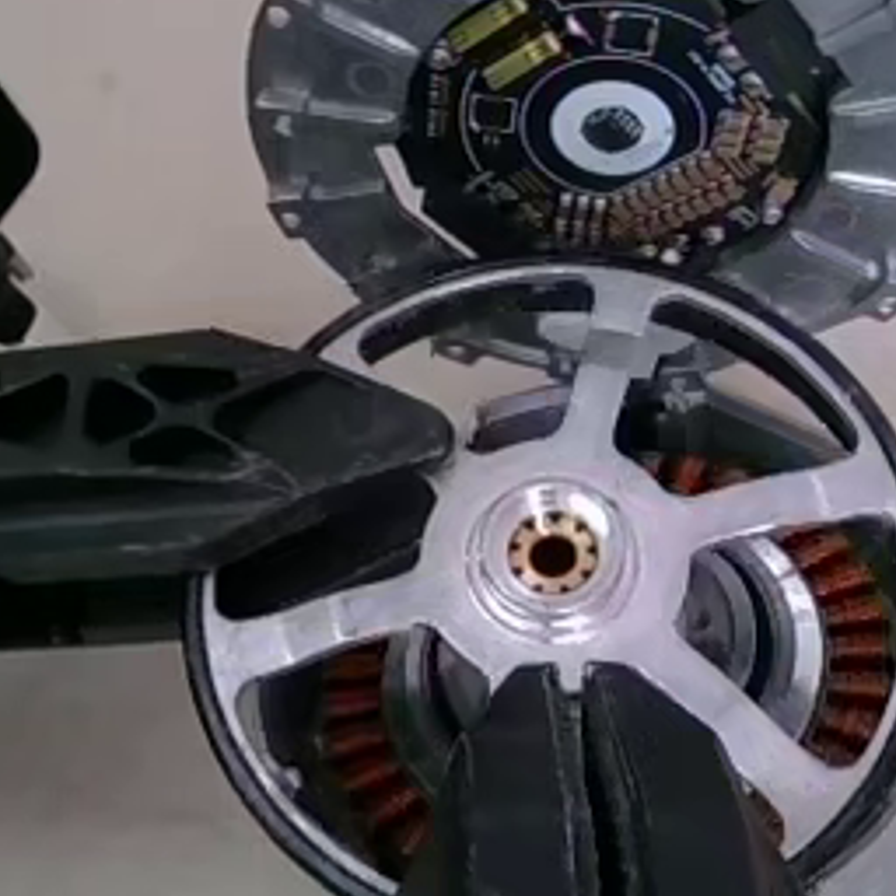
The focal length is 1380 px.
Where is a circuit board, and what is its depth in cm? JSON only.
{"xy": [631, 113], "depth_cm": 16.4}
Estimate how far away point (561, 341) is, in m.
0.144
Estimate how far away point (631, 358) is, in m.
0.139
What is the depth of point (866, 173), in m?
0.162
